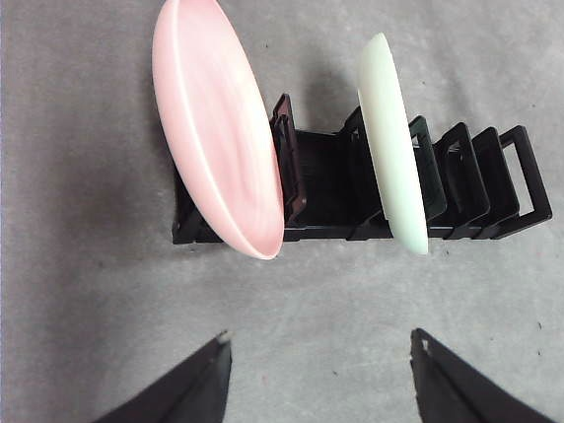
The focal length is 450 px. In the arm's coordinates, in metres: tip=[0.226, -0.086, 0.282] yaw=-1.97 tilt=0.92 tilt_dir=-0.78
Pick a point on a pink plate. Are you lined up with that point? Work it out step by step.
Pink plate: at (217, 129)
Spot straight below the gripper: (170, 421)
Error right in the image ≈ -0.009 m (as if seen from straight overhead; perspective puts the point's pixel right of the landing spot)
Error up in the image ≈ 0.204 m
Image right, in the arm's axes = (cos(yaw), sin(yaw)) = (cos(-1.97), sin(-1.97)) = (-0.389, -0.921)
Image up, in the arm's axes = (-sin(yaw), cos(yaw)) = (0.921, -0.389)
Move = error right × image right + error up × image up = -0.009 × (-0.389, -0.921) + 0.204 × (0.921, -0.389) = (0.191, -0.071) m
New position = tip + move = (0.226, -0.086) + (0.191, -0.071) = (0.417, -0.157) m
Distance to move = √(0.191² + (-0.071)²) = 0.204 m
Lined up (within 0.02 m)? 0.204 ≥ 0.02, so no
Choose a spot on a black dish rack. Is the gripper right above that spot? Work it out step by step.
Black dish rack: at (464, 182)
Spot straight below the gripper: (170, 421)
Error right in the image ≈ 0.279 m
Error up in the image ≈ 0.259 m
Image right, in the arm's axes = (cos(yaw), sin(yaw)) = (cos(-1.97), sin(-1.97)) = (-0.389, -0.921)
Image up, in the arm's axes = (-sin(yaw), cos(yaw)) = (0.921, -0.389)
Move = error right × image right + error up × image up = 0.279 × (-0.389, -0.921) + 0.259 × (0.921, -0.389) = (0.130, -0.358) m
New position = tip + move = (0.226, -0.086) + (0.130, -0.358) = (0.356, -0.444) m
Distance to move = √(0.130² + (-0.358)²) = 0.381 m
Lined up (within 0.02 m)? 0.381 ≥ 0.02, so no
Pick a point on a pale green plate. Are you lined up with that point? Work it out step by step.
Pale green plate: at (392, 148)
Spot straight below the gripper: (170, 421)
Error right in the image ≈ 0.108 m
Error up in the image ≈ 0.180 m
Image right, in the arm's axes = (cos(yaw), sin(yaw)) = (cos(-1.97), sin(-1.97)) = (-0.389, -0.921)
Image up, in the arm's axes = (-sin(yaw), cos(yaw)) = (0.921, -0.389)
Move = error right × image right + error up × image up = 0.108 × (-0.389, -0.921) + 0.180 × (0.921, -0.389) = (0.124, -0.169) m
New position = tip + move = (0.226, -0.086) + (0.124, -0.169) = (0.350, -0.255) m
Distance to move = √(0.124² + (-0.169)²) = 0.210 m
Lined up (within 0.02 m)? 0.210 ≥ 0.02, so no
